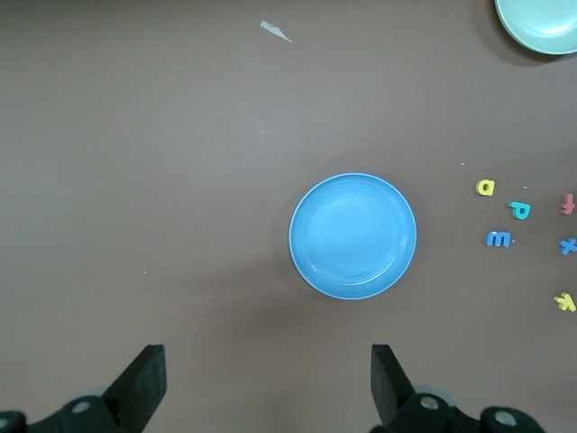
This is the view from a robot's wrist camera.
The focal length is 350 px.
Query: What is the distance that the fingertips are from the blue plate near column 353, row 227 in centimeters? Leave out the unit.
Result: 40.8
